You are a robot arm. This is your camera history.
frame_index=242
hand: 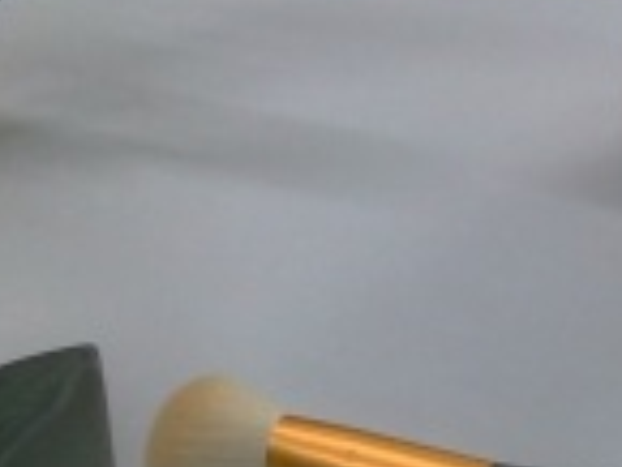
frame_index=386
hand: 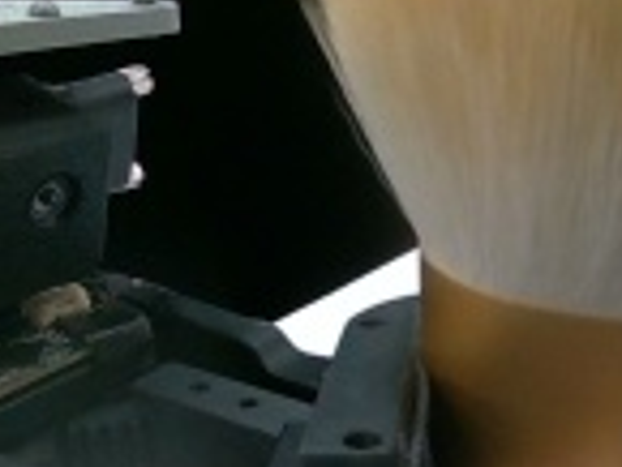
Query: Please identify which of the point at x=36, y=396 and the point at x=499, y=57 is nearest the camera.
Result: the point at x=499, y=57
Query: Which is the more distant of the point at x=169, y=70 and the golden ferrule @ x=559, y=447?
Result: the point at x=169, y=70
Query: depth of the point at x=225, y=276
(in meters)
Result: 1.379 meters
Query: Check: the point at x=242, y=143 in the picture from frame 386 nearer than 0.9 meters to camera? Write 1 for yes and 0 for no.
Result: 0
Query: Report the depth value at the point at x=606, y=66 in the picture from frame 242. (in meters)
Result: 0.389 meters
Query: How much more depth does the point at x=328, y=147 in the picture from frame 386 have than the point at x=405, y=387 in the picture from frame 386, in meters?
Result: 1.326 meters
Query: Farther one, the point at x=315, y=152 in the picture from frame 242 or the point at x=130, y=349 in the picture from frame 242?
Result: the point at x=315, y=152 in the picture from frame 242
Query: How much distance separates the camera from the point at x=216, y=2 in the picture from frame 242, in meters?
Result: 0.527 meters
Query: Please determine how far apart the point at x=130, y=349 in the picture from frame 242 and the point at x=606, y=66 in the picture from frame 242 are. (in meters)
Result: 0.238 meters
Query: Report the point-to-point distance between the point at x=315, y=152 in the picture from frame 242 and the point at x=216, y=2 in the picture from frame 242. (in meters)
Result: 0.204 meters
